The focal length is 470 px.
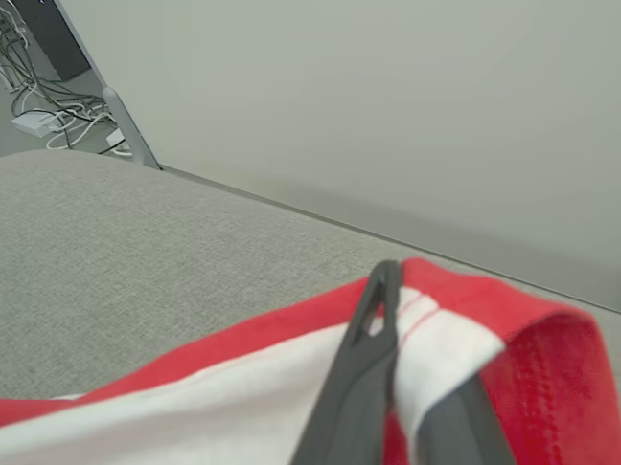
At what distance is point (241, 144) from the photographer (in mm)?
806

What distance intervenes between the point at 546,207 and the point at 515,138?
82mm

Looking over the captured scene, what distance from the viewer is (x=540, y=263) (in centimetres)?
49.4

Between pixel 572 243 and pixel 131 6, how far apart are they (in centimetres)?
71.6

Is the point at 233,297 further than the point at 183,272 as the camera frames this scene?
No

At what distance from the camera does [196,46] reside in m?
0.72

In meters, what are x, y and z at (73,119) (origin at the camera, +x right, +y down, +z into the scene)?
(-0.762, -0.373, 1.715)

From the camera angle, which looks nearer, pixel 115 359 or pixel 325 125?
pixel 115 359

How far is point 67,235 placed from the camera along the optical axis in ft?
1.16

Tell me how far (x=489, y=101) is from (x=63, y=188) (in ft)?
1.24

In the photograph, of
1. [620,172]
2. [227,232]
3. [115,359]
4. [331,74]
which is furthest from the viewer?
[331,74]

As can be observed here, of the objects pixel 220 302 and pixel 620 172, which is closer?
pixel 220 302

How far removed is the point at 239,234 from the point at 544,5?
29.3 centimetres

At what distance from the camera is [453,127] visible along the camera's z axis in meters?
0.48

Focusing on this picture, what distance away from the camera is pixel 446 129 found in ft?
1.58

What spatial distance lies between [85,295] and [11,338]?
0.128 ft

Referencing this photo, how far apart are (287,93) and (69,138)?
3.968ft

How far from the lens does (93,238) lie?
34.0cm

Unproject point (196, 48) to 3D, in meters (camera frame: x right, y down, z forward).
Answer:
(-0.158, -0.265, 0.722)

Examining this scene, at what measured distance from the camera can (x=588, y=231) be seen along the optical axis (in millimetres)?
427

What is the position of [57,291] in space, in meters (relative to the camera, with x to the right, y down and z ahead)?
(-0.141, 0.034, 0.296)

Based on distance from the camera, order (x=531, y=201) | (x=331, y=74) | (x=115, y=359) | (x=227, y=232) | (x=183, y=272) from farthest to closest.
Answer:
1. (x=331, y=74)
2. (x=531, y=201)
3. (x=227, y=232)
4. (x=183, y=272)
5. (x=115, y=359)

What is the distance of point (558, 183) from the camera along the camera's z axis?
0.42 m
